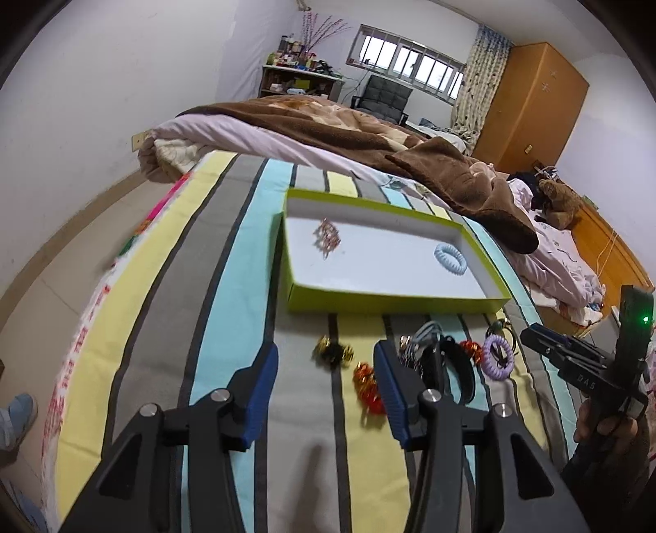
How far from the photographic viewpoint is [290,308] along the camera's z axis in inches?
7.82

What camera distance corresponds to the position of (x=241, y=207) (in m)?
0.278

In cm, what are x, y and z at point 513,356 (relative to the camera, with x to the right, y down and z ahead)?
(21.5, 8.4, 21.9)

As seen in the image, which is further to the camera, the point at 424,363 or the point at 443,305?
the point at 443,305

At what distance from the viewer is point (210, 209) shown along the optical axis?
0.262 metres

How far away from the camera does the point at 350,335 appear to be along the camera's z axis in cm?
20.3

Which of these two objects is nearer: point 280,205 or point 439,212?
point 280,205

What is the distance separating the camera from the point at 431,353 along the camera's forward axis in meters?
0.188

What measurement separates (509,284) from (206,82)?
191.5 centimetres

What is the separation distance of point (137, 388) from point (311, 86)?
269.9 centimetres

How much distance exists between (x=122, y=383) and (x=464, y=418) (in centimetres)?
18.9

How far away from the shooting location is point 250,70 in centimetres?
152.1

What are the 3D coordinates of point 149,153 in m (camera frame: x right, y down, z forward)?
(-0.477, -0.350, 0.497)

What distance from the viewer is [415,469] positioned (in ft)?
0.443

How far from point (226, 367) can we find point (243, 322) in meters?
0.039

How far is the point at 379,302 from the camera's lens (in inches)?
8.11

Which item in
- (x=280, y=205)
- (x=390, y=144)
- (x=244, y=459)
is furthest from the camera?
(x=390, y=144)

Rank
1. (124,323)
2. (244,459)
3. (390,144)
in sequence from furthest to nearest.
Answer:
(390,144) > (124,323) > (244,459)

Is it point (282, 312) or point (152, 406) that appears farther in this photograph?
point (282, 312)

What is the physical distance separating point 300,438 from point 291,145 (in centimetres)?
60.7

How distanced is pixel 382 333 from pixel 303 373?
0.081m

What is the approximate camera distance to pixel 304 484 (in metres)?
0.116

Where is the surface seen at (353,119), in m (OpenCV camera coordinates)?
(0.142, -0.790, 1.032)
